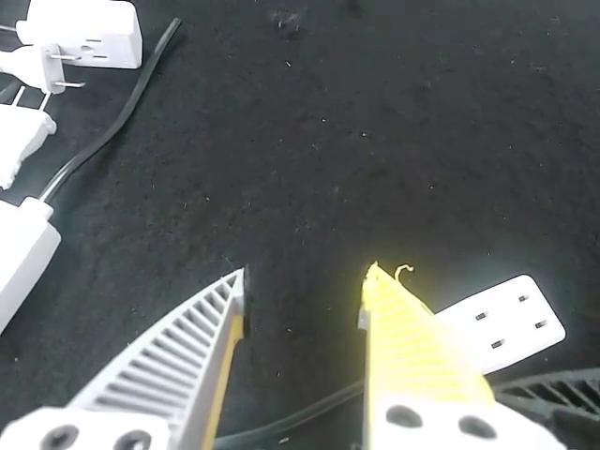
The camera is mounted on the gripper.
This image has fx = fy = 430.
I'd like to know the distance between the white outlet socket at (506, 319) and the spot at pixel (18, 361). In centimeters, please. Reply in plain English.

Roughly 19.0 cm.

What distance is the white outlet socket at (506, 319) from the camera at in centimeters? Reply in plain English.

Close to 17.1 cm.

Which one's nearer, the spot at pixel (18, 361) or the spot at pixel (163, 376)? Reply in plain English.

The spot at pixel (163, 376) is in front.

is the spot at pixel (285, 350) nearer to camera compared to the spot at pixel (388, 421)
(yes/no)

No

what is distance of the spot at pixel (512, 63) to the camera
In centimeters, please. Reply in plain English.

27.1 cm.

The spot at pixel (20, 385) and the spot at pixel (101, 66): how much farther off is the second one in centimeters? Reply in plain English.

Something like 6.8 cm.

